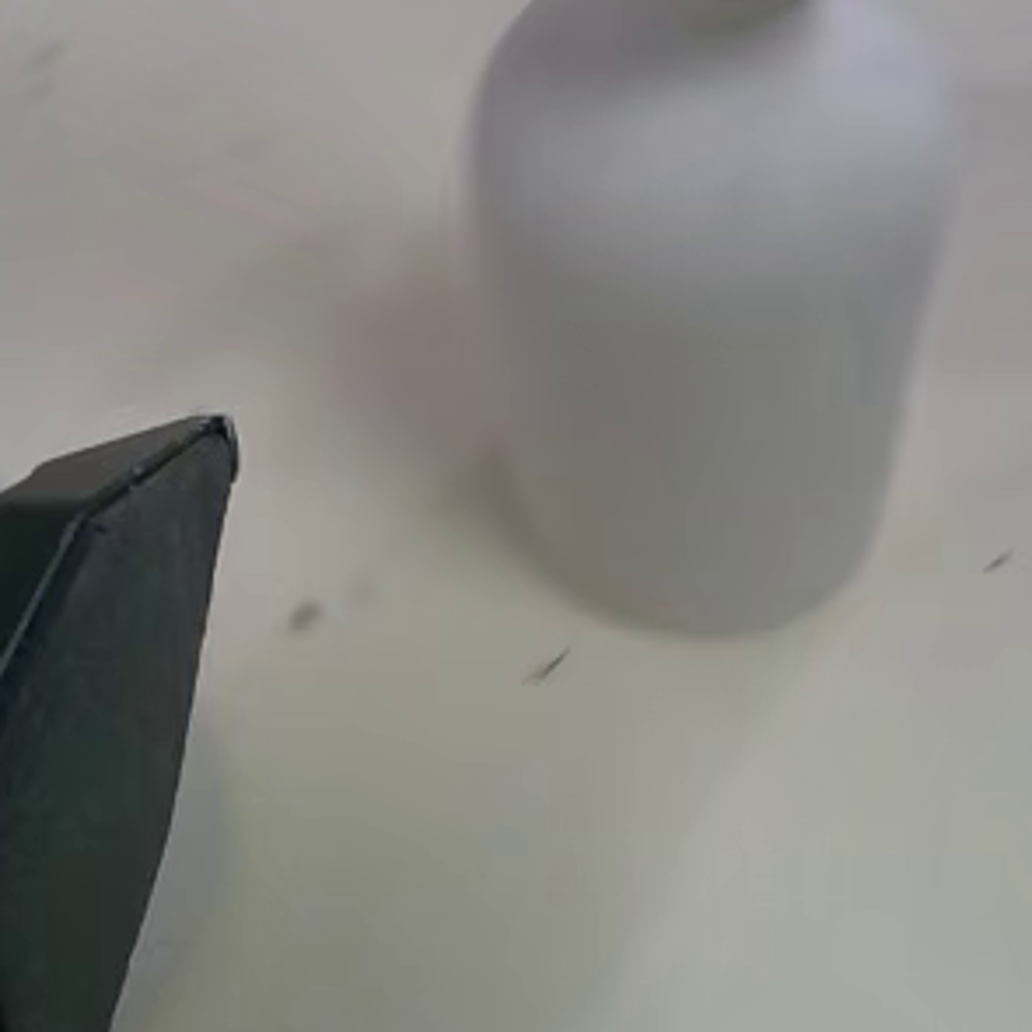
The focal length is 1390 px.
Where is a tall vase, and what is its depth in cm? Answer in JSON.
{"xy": [708, 148], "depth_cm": 18.2}
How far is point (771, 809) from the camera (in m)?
0.24
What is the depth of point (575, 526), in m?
0.24
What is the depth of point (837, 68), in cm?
18.5
